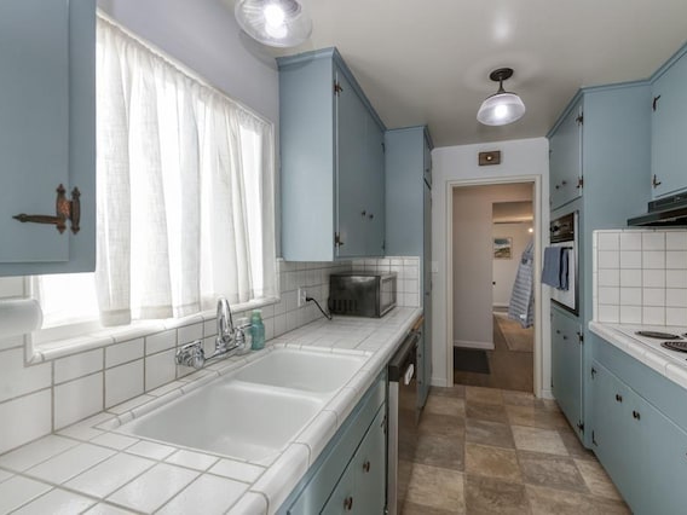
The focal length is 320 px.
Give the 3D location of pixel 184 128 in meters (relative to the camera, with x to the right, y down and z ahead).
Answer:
(-0.58, -0.47, 1.22)

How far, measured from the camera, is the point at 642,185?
75.0 inches

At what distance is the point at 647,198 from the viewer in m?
1.90

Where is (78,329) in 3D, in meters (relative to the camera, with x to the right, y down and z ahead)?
(-0.74, 0.20, 0.96)

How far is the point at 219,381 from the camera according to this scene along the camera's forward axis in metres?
1.19

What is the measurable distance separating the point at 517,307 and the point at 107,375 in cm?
415

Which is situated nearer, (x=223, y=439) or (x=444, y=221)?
(x=223, y=439)

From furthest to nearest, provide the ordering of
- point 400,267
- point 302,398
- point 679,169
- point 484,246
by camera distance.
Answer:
1. point 484,246
2. point 400,267
3. point 679,169
4. point 302,398

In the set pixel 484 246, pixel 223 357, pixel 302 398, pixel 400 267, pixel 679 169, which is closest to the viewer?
pixel 302 398

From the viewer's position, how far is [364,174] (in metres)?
2.23

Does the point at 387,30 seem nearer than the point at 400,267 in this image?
Yes

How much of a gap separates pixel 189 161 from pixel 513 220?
753cm

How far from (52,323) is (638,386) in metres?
2.32

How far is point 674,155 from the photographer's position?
5.45 ft

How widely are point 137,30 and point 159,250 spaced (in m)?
0.69

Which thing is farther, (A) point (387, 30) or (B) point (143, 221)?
(A) point (387, 30)

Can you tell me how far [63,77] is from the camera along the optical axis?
0.58m

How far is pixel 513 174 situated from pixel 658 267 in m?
1.35

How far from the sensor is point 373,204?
2.42m

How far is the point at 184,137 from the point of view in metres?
1.22

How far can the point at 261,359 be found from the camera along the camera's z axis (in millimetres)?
1419

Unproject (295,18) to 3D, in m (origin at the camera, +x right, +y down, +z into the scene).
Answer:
(-0.16, -0.83, 1.14)

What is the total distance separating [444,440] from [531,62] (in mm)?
2456
